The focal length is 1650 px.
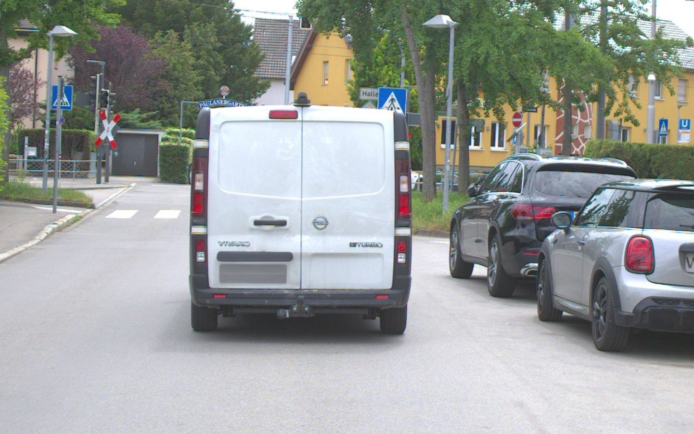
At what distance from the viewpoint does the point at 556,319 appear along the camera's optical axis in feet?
52.4

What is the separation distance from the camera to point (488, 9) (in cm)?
3519

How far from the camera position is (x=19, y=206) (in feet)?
116

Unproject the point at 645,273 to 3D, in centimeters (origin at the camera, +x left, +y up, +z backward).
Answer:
(-235, -45, -1299)

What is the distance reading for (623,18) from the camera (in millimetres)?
51768

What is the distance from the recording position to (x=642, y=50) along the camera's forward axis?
5311cm

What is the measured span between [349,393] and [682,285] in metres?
3.63

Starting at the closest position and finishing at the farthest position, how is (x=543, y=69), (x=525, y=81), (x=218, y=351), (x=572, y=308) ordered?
(x=218, y=351) < (x=572, y=308) < (x=543, y=69) < (x=525, y=81)

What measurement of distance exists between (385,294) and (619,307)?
1.93 meters

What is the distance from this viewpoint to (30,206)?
35501 mm

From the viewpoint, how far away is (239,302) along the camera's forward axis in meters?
12.8

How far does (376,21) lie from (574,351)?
860 inches

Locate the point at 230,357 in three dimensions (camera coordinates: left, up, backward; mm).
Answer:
(879, -1049, -12435)

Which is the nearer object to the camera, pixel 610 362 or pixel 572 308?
pixel 610 362

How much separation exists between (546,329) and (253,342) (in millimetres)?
3101

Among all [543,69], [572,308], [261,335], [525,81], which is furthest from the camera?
[525,81]

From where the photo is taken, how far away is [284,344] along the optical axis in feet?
43.6

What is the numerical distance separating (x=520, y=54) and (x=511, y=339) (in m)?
27.8

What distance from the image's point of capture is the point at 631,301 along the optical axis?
13.1 metres

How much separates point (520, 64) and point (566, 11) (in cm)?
357

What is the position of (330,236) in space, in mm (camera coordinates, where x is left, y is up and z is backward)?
(132, -154, -13061)

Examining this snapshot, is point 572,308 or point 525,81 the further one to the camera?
point 525,81

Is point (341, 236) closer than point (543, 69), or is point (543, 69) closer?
point (341, 236)
